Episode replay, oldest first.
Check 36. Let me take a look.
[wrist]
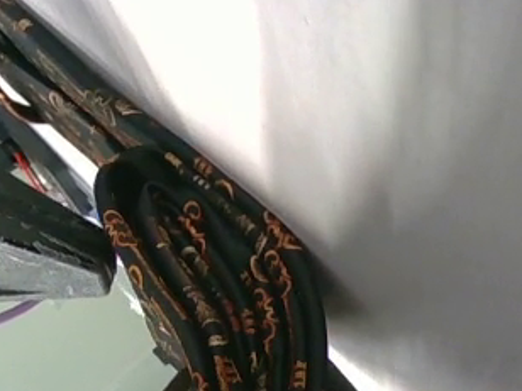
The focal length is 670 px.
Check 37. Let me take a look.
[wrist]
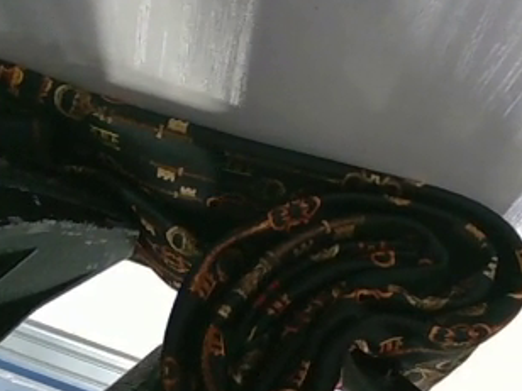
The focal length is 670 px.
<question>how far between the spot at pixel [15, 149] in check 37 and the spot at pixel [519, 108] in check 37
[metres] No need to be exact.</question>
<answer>0.12 meters</answer>
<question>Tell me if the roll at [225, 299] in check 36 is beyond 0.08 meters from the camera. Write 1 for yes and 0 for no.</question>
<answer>1</answer>
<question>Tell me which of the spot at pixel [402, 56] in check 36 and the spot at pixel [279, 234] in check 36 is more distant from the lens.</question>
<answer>The spot at pixel [279, 234] in check 36 is more distant.</answer>
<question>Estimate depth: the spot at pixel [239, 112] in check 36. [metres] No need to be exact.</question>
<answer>0.13 meters, roughly.</answer>
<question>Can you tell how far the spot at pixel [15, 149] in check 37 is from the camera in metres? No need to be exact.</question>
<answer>Depth: 0.17 meters.</answer>
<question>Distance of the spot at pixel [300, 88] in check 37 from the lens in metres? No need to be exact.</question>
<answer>I'd say 0.15 meters.</answer>
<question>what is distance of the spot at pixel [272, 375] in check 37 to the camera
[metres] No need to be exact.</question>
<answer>0.13 meters or so.</answer>
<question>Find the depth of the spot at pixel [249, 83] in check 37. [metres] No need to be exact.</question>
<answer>About 0.15 meters.</answer>
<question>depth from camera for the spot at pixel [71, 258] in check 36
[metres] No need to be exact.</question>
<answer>Looks like 0.15 meters.</answer>
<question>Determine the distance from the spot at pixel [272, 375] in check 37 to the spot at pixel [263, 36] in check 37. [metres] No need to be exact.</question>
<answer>roughly 0.07 meters</answer>
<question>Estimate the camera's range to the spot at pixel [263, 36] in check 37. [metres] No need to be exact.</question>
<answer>That's 0.14 meters.</answer>
